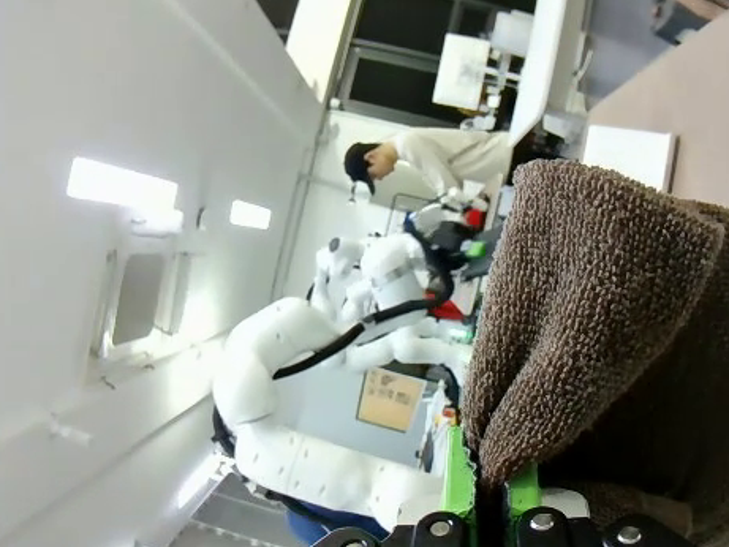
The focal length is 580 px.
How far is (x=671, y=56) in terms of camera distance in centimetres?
65.7

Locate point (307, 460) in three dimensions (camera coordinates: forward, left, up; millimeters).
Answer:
(908, 94, -306)

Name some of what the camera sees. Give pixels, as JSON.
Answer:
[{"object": "terry cloth", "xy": [655, 354]}]

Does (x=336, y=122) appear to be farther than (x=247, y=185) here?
Yes

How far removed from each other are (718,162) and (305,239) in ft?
18.263

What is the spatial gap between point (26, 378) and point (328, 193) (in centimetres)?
422.1

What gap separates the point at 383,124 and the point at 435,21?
137.0 centimetres

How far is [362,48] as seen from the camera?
6289 millimetres

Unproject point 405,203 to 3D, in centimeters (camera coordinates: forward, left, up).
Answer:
(620.2, -44.2, 76.3)

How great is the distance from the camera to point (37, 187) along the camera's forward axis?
2023 mm

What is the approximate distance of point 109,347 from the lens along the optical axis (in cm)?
280.7

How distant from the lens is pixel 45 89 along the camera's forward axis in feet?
6.301

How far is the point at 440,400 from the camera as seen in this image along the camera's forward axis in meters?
2.880

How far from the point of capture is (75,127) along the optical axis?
218.4cm

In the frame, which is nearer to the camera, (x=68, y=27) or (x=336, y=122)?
(x=68, y=27)

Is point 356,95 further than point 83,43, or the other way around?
point 356,95

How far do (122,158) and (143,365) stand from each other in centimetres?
128.6

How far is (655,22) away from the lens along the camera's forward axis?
6.565 ft
